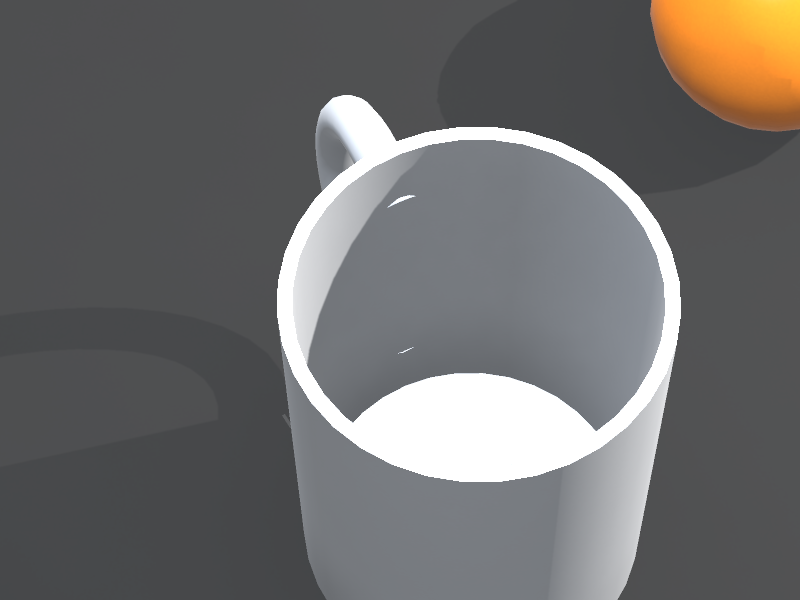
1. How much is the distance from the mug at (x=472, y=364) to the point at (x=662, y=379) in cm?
11.8 centimeters.
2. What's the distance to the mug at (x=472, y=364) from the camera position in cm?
56.5 centimeters.
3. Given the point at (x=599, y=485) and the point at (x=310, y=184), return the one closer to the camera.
The point at (x=599, y=485).
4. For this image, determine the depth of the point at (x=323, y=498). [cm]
48.8 centimeters.
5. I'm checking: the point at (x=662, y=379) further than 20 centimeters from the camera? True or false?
True.
